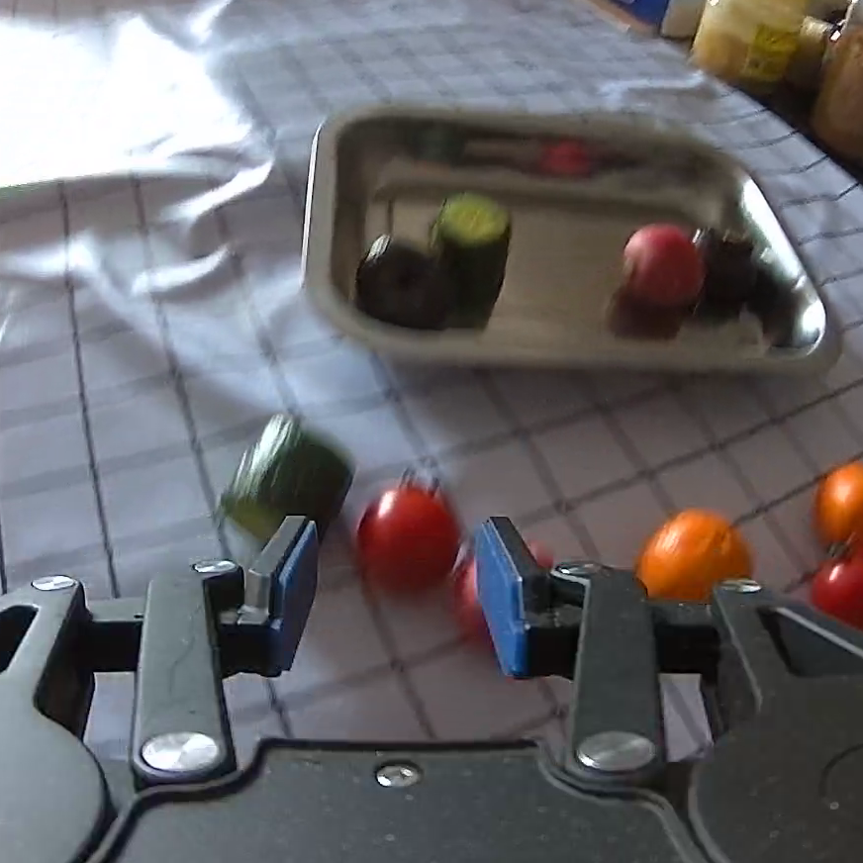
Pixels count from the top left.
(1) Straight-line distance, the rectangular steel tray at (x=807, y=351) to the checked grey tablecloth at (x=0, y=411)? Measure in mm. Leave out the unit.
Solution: 345
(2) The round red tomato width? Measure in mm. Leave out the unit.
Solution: 36
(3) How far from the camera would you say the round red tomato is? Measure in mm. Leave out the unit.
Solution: 222
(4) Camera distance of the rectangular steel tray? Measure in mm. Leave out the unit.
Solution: 294
